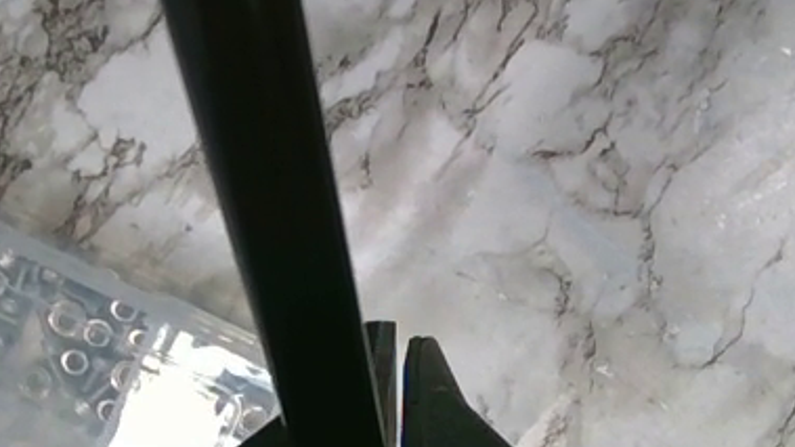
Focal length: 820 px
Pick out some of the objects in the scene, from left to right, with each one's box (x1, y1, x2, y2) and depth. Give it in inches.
- metal screw: [46, 300, 84, 338]; 11.5 in
- metal screw: [59, 348, 90, 378]; 11.6 in
- metal screw: [82, 319, 113, 348]; 11.6 in

